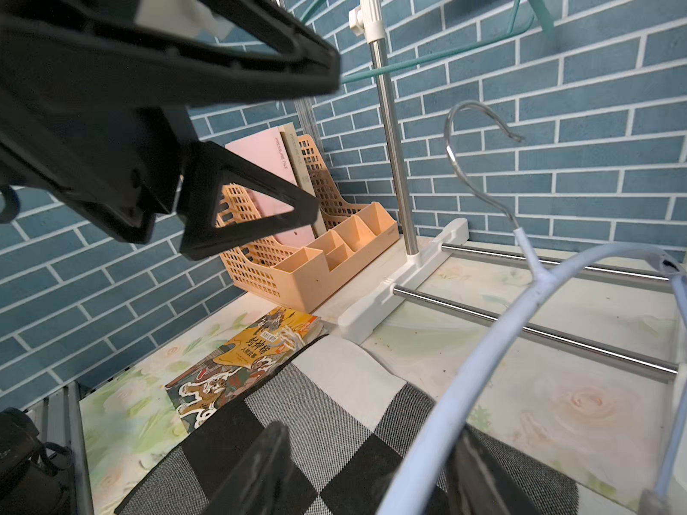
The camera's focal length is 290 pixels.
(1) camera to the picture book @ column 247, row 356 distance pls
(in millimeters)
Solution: I'd estimate 490 mm.
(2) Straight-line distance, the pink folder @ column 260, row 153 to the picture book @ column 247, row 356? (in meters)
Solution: That's roughly 0.376 m.
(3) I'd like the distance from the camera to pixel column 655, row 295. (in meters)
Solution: Pixel column 655, row 295 sits about 0.376 m away.
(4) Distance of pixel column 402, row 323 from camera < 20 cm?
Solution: Nope.
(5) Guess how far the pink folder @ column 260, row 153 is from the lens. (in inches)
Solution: Estimated at 24.2 in.
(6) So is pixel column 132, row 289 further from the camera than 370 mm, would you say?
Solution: Yep.
